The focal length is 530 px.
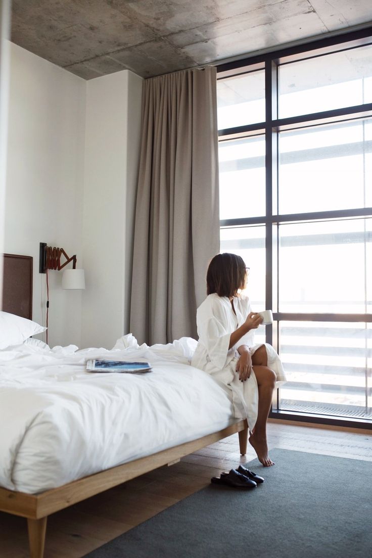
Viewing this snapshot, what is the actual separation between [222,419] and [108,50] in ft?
10.5

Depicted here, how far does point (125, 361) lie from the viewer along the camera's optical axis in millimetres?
2449

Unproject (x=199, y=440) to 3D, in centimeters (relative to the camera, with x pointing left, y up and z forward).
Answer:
(-6, -73, 241)

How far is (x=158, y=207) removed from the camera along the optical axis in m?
4.58

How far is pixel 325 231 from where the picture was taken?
414cm

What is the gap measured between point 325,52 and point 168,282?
2218 mm

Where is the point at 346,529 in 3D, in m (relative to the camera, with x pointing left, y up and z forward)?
(-0.59, -0.91, 1.93)

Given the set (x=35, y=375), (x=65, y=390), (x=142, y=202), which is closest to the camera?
(x=65, y=390)

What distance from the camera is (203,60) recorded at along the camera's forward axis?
4.48 m

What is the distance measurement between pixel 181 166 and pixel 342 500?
3032 millimetres

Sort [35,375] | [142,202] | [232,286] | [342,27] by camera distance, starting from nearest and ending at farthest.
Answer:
[35,375] < [232,286] < [342,27] < [142,202]

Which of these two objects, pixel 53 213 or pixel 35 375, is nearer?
pixel 35 375

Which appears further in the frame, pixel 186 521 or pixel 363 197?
pixel 363 197

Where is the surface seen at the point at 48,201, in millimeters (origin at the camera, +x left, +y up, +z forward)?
(1149, 650, 4434)

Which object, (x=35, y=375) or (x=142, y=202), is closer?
(x=35, y=375)

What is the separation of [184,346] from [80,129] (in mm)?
2685

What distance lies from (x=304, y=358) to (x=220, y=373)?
1.64 meters

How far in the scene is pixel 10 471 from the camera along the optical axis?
1578 mm

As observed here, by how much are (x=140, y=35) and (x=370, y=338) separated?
2.87 meters

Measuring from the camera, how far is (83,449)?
166cm

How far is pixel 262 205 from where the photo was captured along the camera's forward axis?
4414 millimetres

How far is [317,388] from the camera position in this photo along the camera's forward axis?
4094mm

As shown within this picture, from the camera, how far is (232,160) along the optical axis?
461 cm
